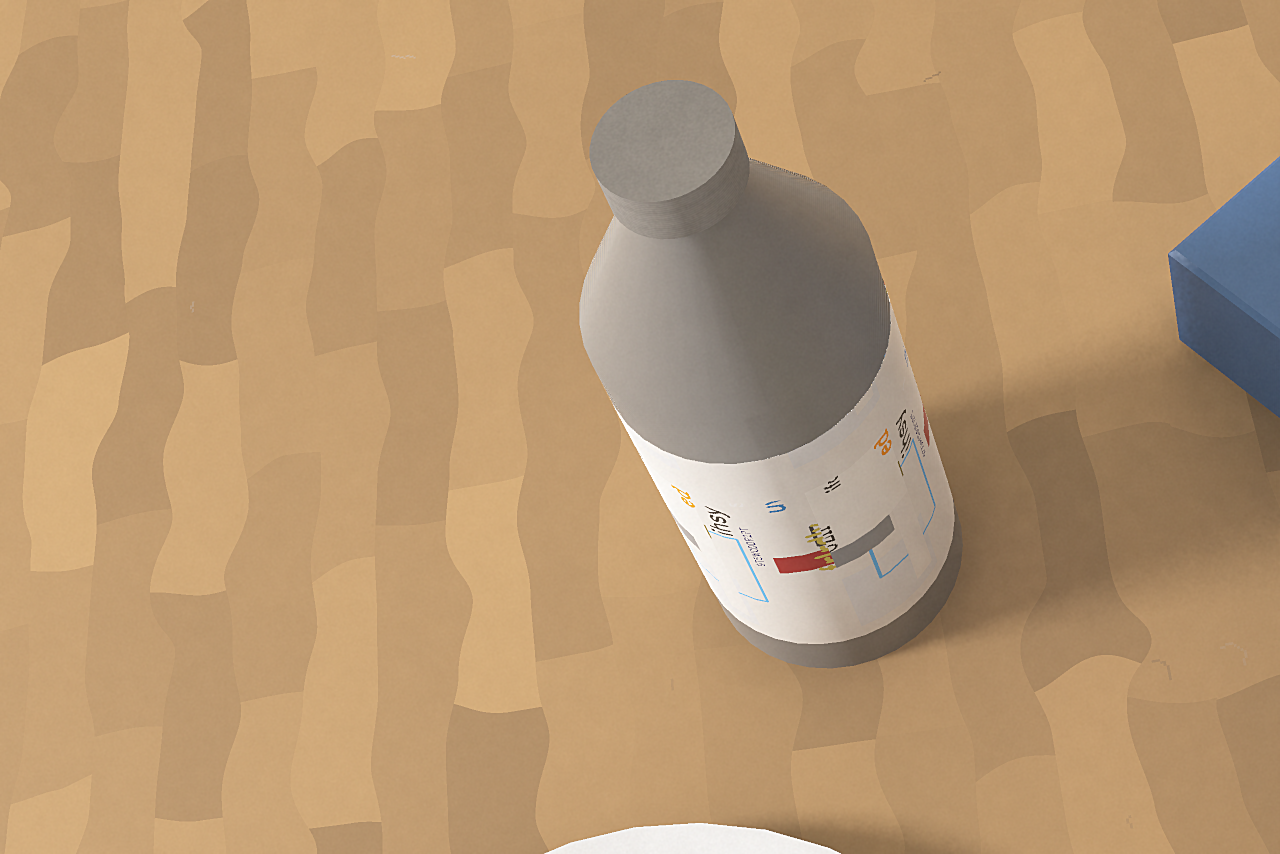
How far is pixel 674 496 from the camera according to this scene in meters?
0.549

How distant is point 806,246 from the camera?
496 millimetres

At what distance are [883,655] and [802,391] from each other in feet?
0.416

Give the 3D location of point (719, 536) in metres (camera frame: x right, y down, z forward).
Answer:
(0.019, 0.026, 0.554)

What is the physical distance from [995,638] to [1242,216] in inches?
4.80

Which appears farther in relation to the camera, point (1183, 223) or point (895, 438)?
point (1183, 223)

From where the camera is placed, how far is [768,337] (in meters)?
0.494

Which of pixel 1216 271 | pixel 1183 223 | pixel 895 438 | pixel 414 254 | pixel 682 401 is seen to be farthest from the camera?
pixel 414 254

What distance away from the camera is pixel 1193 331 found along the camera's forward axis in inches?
24.23

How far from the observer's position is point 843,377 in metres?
0.507

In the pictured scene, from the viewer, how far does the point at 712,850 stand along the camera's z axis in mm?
576

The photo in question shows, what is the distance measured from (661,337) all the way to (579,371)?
0.180m

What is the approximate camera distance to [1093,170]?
66.3 centimetres

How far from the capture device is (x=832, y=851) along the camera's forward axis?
567mm

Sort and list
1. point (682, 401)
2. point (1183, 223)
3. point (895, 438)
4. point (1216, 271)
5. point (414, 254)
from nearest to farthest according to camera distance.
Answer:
1. point (682, 401)
2. point (895, 438)
3. point (1216, 271)
4. point (1183, 223)
5. point (414, 254)

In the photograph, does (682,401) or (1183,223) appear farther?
(1183,223)

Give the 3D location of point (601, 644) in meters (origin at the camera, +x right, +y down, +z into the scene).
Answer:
(-0.010, 0.057, 0.629)

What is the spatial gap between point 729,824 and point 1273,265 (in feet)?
0.631

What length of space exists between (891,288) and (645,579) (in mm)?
108

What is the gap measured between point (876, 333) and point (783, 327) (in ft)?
0.095

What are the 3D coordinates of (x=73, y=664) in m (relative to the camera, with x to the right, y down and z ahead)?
(-0.160, 0.067, 0.670)

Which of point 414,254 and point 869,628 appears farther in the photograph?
point 414,254

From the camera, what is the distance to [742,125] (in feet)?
2.309
